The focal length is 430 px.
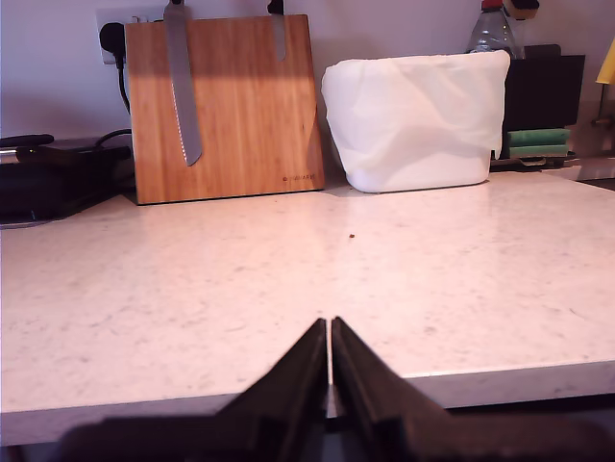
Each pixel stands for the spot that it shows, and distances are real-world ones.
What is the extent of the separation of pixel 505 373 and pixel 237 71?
0.565m

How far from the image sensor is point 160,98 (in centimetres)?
63.2

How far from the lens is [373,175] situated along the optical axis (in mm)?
611

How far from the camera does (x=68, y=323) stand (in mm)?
282

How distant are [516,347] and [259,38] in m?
0.563

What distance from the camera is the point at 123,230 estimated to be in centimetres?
52.8

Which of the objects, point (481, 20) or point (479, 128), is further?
point (481, 20)

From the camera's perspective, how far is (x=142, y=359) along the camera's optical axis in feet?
0.758

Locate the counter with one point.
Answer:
(288,280)

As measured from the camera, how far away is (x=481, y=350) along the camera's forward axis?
0.725 ft

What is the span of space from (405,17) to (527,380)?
28.82 inches

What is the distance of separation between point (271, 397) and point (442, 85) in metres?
0.550

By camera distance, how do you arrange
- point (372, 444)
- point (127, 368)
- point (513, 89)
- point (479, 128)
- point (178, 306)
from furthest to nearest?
point (513, 89) → point (479, 128) → point (178, 306) → point (127, 368) → point (372, 444)

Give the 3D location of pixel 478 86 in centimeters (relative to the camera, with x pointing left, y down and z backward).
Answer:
(-20.4, -19.6, -56.0)

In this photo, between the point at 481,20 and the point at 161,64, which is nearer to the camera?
the point at 161,64

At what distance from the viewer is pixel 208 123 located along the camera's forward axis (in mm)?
642

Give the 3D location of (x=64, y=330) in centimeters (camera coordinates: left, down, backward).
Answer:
(15.8, 5.7, -27.3)

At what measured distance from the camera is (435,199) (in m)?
0.556
